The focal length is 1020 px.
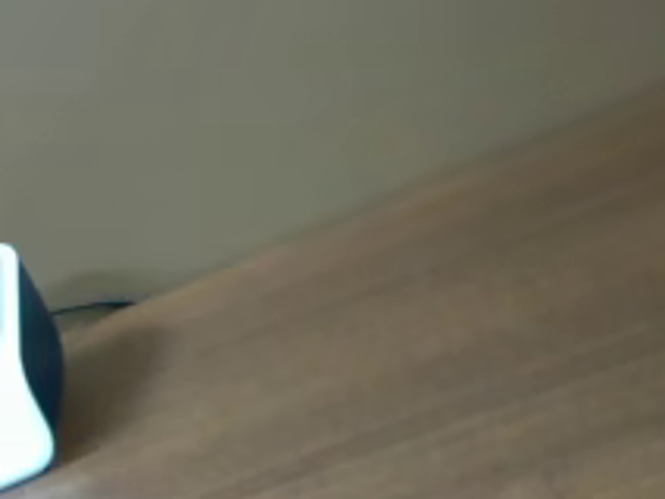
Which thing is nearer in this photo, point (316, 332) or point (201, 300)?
point (316, 332)

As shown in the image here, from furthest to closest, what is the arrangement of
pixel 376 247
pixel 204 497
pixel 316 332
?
pixel 376 247, pixel 316 332, pixel 204 497

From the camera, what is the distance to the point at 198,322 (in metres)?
0.590

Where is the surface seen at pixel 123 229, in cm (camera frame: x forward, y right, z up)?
(62.6, -13.0, 1.3)

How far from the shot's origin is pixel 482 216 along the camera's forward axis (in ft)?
1.860

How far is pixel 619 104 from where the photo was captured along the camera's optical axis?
62.7cm

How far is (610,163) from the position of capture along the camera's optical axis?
562 millimetres

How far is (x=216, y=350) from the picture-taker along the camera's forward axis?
550 millimetres

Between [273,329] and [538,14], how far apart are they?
246 mm

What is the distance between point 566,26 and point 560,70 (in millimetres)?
27

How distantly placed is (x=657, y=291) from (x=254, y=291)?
237 mm

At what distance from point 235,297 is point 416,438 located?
0.201 meters

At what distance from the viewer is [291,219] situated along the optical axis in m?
0.638

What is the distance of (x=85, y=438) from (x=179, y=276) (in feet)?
0.488

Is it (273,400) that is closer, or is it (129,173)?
(273,400)

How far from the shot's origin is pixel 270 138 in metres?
0.614

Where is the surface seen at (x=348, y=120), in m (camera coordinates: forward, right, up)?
(0.616, 0.009, 0.079)

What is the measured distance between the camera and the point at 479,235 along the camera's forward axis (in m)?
0.551

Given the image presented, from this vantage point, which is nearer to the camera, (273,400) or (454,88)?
(273,400)

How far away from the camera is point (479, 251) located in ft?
1.752

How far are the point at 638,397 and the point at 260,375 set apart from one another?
0.192 metres

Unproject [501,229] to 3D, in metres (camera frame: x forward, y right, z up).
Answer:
(0.545, 0.089, 0.011)

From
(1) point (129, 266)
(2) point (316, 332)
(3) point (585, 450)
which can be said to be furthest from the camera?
(1) point (129, 266)
